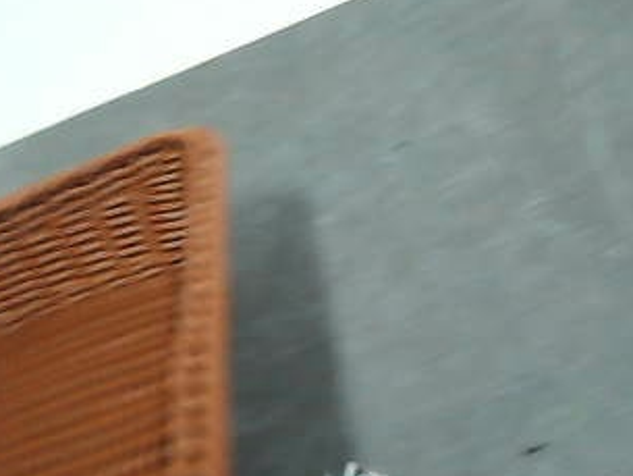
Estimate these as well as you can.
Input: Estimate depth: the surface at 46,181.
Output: 43.1 cm.
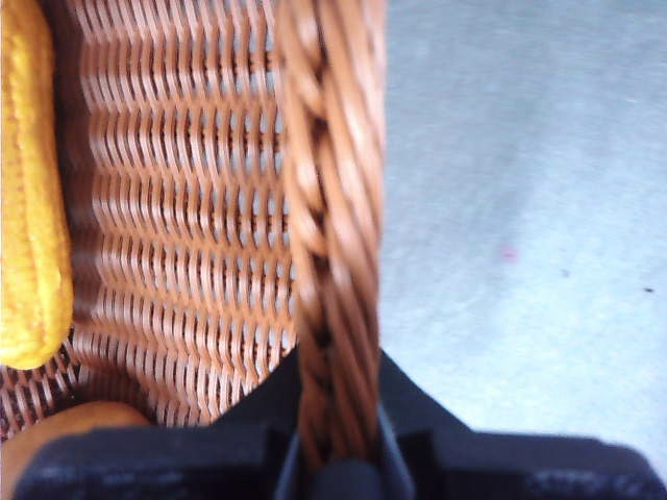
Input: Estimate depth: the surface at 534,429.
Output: 31.6 cm.
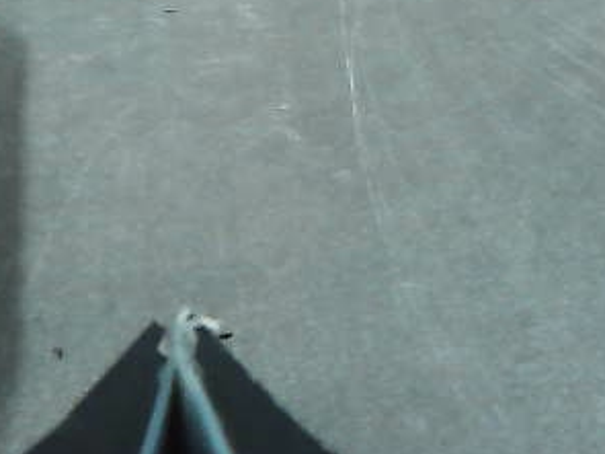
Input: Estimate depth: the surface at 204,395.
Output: 10.4 cm.
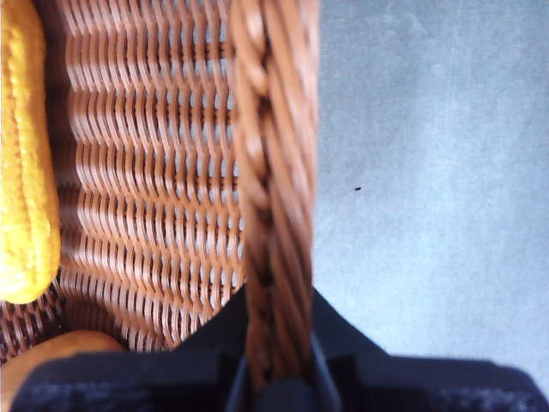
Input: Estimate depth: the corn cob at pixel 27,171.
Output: 19.8 cm.
